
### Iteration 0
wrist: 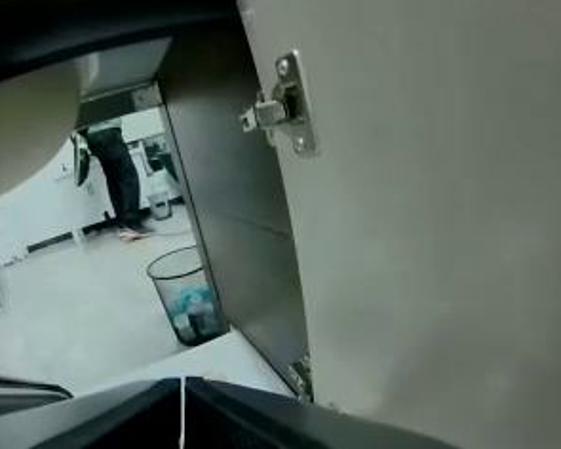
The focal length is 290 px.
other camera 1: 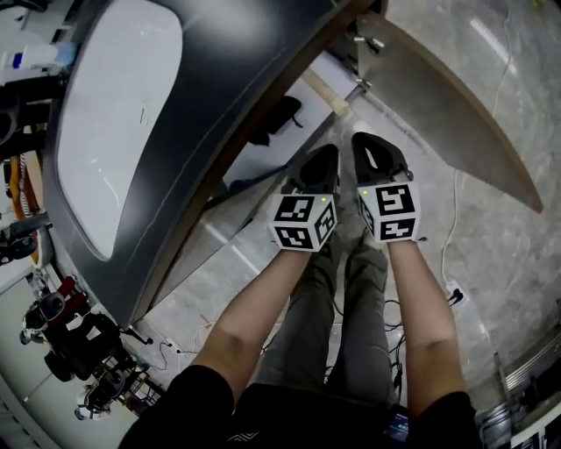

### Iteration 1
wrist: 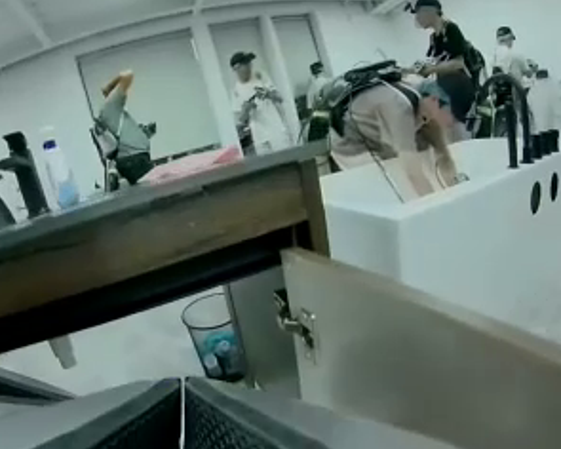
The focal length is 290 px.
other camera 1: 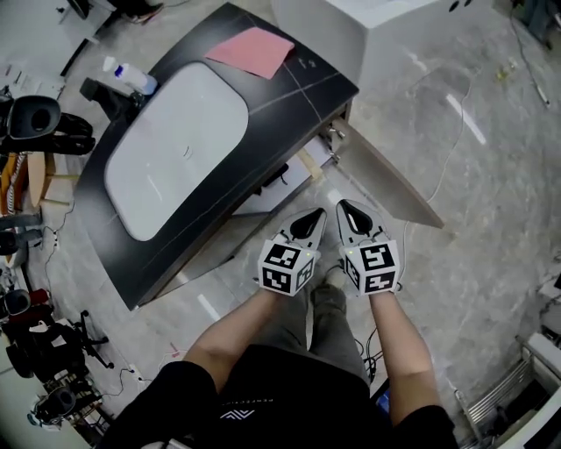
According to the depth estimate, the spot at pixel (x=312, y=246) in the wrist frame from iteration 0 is twenty-four centimetres from the camera.
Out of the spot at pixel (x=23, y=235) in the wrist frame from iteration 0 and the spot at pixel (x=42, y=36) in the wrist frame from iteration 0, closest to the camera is the spot at pixel (x=42, y=36) in the wrist frame from iteration 0.
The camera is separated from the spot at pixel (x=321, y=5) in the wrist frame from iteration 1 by three hundred eighty-nine centimetres.
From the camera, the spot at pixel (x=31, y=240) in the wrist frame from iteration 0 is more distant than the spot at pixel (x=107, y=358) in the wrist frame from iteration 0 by one hundred thirty-eight centimetres.
